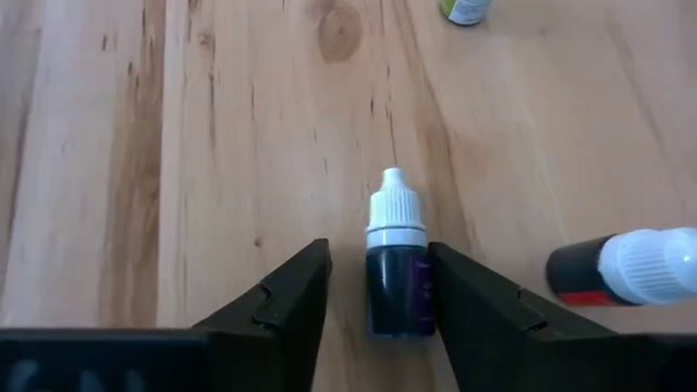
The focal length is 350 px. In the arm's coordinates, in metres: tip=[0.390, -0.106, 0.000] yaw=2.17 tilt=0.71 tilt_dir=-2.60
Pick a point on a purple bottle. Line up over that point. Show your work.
Purple bottle: at (398, 266)
Spot straight below the gripper: (383, 260)
Gap right in the picture ≈ 0.000 m
Gap up in the picture ≈ -0.006 m
Picture right, in the arm's axes = (cos(yaw), sin(yaw)) = (cos(2.17), sin(2.17)) = (-0.564, 0.826)
Picture up, in the arm's axes = (-sin(yaw), cos(yaw)) = (-0.826, -0.564)
Move = gap right × picture right + gap up × picture up = 0.000 × (-0.564, 0.826) + (-0.006) × (-0.826, -0.564) = (0.005, 0.003) m
Target = tip + move = (0.390, -0.106) + (0.005, 0.003) = (0.395, -0.103) m
Distance to move = √(0.005² + 0.003²) = 0.006 m
Lined up already (within 0.02 m)? 0.006 < 0.02, so yes
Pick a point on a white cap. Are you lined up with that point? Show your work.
White cap: at (647, 266)
Spot straight below the gripper: (383, 260)
Gap right in the picture ≈ 0.050 m
Gap up in the picture ≈ -0.009 m
Picture right, in the arm's axes = (cos(yaw), sin(yaw)) = (cos(2.17), sin(2.17)) = (-0.564, 0.826)
Picture up, in the arm's axes = (-sin(yaw), cos(yaw)) = (-0.826, -0.564)
Move = gap right × picture right + gap up × picture up = 0.050 × (-0.564, 0.826) + (-0.009) × (-0.826, -0.564) = (-0.021, 0.046) m
Target = tip + move = (0.390, -0.106) + (-0.021, 0.046) = (0.369, -0.060) m
Distance to move = √((-0.021)² + 0.046²) = 0.051 m
Lined up (within 0.02 m)? 0.051 ≥ 0.02, so no
